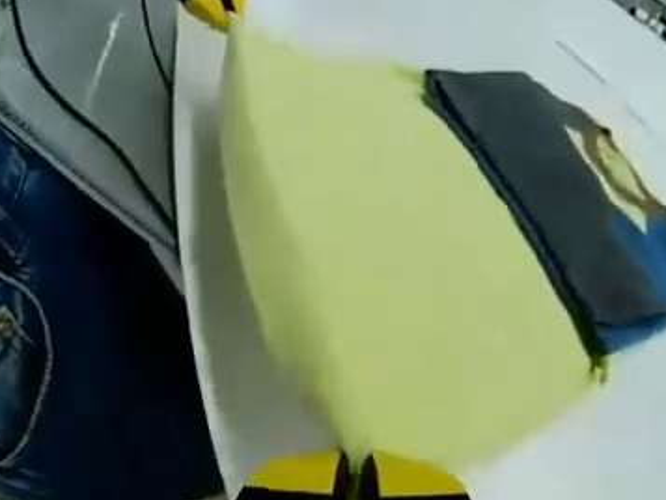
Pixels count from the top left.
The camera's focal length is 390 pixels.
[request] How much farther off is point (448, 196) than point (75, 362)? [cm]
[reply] 9.3
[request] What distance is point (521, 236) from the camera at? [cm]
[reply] 25.5
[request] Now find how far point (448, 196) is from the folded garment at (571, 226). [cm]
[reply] 10.2
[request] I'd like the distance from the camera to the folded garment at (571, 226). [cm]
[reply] 26.2
